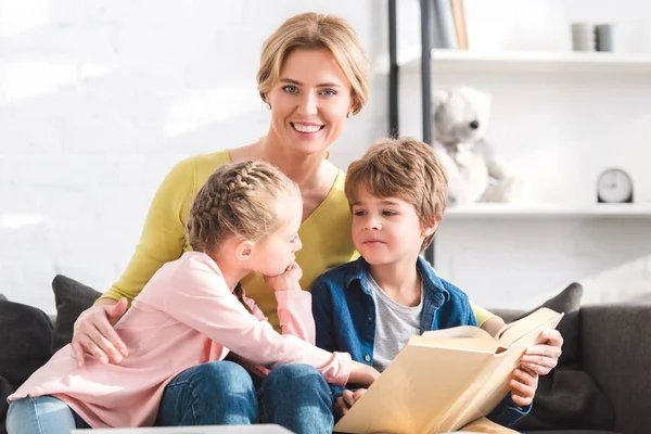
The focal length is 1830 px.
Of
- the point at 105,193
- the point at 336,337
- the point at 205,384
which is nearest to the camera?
the point at 205,384

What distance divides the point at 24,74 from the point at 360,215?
2.05 m

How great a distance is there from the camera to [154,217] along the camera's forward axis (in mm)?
3674

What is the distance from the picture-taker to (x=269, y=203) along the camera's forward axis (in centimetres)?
315

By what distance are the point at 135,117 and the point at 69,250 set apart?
1.44ft

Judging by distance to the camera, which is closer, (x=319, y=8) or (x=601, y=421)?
(x=601, y=421)

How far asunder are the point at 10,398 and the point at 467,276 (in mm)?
3128

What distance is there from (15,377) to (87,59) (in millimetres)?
1613

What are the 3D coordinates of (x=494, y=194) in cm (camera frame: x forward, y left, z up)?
(570, -52, 7)

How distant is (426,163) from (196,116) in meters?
2.00

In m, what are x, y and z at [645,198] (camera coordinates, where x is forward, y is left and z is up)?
(6.11, -1.06, 0.06)

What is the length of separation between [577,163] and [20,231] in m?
1.87

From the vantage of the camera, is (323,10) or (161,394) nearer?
(161,394)

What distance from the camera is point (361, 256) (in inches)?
143

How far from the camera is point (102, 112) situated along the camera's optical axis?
5443mm

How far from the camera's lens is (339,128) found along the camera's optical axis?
372 cm

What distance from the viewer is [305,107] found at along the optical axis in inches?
142

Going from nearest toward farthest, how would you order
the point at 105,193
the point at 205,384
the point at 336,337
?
the point at 205,384
the point at 336,337
the point at 105,193

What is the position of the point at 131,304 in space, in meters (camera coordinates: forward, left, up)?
(3.33, 0.35, -0.16)

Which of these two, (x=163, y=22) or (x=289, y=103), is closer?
(x=289, y=103)

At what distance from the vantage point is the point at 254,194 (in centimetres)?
313

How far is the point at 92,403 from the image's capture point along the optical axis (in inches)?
118

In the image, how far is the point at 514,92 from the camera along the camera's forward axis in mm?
5992
